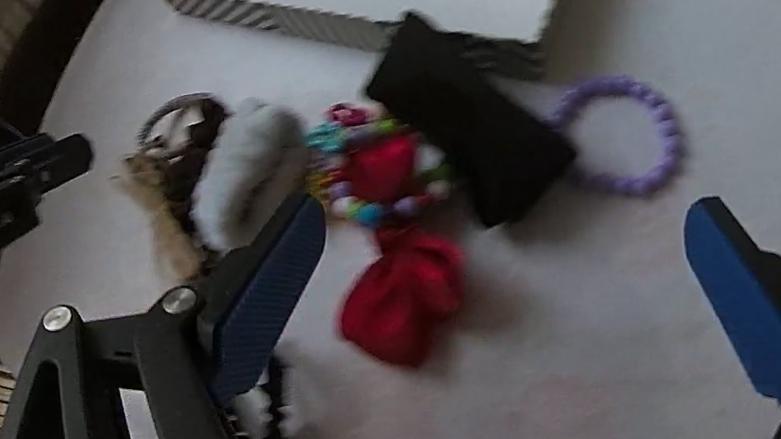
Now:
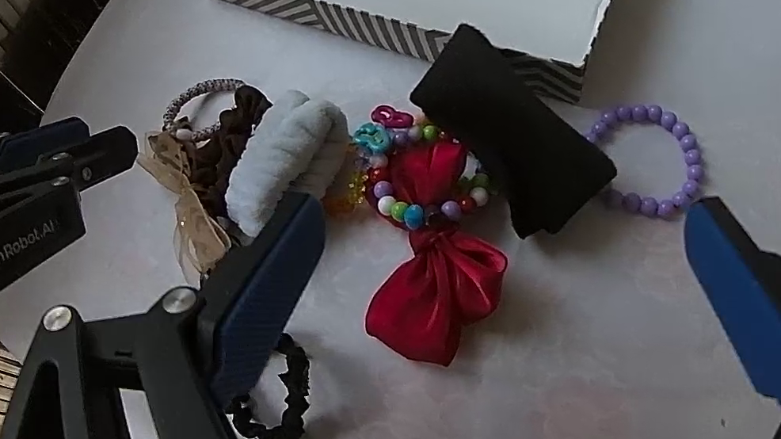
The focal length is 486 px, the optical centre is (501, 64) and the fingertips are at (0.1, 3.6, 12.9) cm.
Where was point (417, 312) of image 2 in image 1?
[385, 314]
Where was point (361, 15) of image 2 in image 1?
[314, 14]
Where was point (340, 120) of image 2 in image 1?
[296, 123]
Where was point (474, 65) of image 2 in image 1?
[422, 52]
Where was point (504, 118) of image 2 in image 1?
[454, 106]
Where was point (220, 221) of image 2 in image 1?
[194, 235]
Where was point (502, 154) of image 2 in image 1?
[455, 144]
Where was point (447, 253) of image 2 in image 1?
[411, 251]
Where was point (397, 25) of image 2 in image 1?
[348, 20]
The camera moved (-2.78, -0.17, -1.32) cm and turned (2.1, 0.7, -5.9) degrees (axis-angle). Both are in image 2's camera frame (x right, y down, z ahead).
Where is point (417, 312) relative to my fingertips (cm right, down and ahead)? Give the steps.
In image 1: (385, 314)
Lens distortion: too large to triangulate
Depth by eye ≈ 19.7 cm
Right of the camera ≈ -3.8 cm
Down from the camera ≈ 11.2 cm
From the fingertips = (right, down, depth) − fingertips = (-3.8, 11.2, 19.7) − (0.1, 3.6, 12.9) = (-3.9, 7.6, 6.8) cm
Between the fingers? no
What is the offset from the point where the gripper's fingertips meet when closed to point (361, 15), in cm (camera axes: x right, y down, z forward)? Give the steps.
In image 1: (314, 14)
Lens distortion: too large to triangulate
Depth by eye ≈ 28.5 cm
Right of the camera ≈ -8.5 cm
Down from the camera ≈ -3.0 cm
From the fingertips = (right, down, depth) − fingertips = (-8.5, -3.0, 28.5) − (0.1, 3.6, 12.9) = (-8.6, -6.6, 15.6) cm
Between the fingers? no
